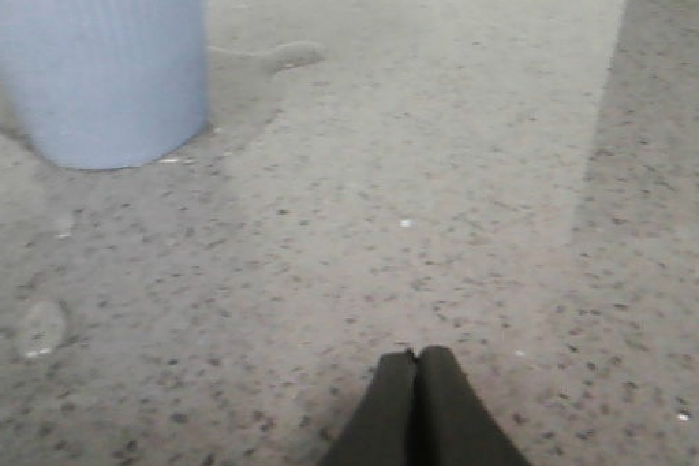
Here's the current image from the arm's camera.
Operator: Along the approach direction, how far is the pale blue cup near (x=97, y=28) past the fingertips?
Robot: The along-axis distance from the fingertips to the pale blue cup near (x=97, y=28) works out to 3.4in.
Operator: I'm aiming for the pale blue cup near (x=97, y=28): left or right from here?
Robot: Horizontally, the pale blue cup near (x=97, y=28) is offset from the gripper to the left.
